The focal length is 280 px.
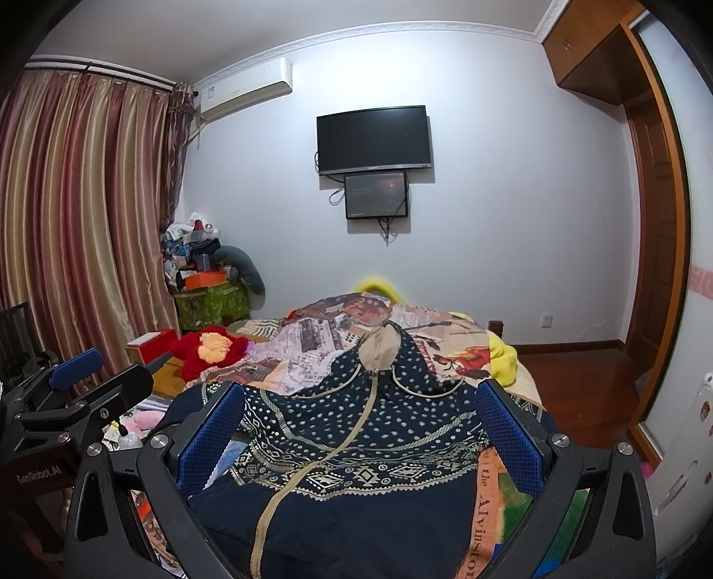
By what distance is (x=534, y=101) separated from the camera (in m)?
1.253

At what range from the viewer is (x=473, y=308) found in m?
1.784

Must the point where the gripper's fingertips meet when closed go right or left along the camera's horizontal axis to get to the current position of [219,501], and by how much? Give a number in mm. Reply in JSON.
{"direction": "left", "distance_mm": 184}

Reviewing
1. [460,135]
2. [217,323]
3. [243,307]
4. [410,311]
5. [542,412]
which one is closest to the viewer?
[542,412]

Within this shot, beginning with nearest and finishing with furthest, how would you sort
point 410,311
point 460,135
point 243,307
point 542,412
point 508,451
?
point 508,451 → point 542,412 → point 410,311 → point 460,135 → point 243,307

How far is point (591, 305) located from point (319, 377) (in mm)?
2093

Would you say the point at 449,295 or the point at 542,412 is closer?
the point at 542,412

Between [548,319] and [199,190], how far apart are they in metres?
3.044

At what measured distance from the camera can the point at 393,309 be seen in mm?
1094

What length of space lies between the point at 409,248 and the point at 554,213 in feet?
3.577

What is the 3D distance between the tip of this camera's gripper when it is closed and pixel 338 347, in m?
0.788

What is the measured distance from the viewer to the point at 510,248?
5.284 ft

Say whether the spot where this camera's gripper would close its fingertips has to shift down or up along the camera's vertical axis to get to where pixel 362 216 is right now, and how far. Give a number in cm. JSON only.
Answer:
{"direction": "up", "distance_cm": 58.0}

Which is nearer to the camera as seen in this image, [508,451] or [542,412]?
[508,451]

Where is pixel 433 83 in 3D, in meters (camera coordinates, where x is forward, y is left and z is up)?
(1.396, -0.516, 1.505)

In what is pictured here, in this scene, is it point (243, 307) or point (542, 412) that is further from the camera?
point (243, 307)

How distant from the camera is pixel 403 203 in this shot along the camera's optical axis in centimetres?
162.4

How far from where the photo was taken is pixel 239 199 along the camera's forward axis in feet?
6.297

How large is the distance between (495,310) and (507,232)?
1.799 ft

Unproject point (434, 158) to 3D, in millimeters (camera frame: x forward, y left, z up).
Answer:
(1563, -488, 926)

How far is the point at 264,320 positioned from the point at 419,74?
1933 mm

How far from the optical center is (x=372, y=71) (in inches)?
57.17

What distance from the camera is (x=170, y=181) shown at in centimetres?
179.3

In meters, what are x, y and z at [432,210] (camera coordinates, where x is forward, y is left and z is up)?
(1.666, -0.475, 0.585)

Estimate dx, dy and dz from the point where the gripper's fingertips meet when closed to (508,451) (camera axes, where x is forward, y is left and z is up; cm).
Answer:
(-5.3, -5.2, -1.7)

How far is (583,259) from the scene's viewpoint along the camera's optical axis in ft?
4.872

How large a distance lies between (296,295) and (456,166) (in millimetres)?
1470
